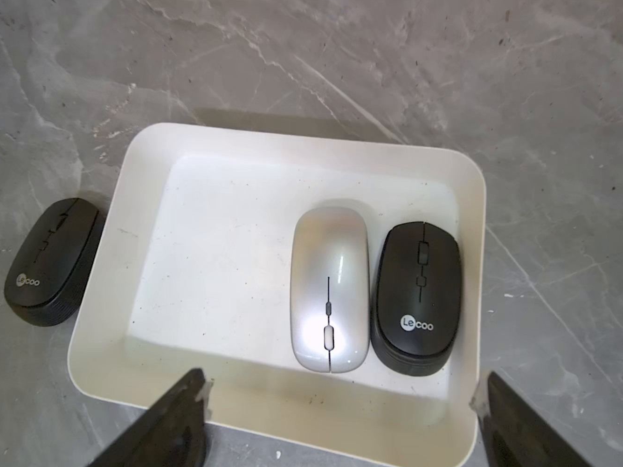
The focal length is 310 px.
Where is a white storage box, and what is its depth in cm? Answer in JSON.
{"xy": [187, 287], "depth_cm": 26.3}
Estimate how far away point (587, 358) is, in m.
0.216
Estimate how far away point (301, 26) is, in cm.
31.1
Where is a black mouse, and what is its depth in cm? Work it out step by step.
Location: (414, 312)
Edges: (374, 291), (460, 306)
Size in the image = √((460 - 374)² + (306 - 291)²) = 87 px
True size ≈ 5.6 cm
Depth = focal length · true size / size in the image = 310 · 5.6 / 87 = 20.0 cm
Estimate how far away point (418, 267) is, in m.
0.213
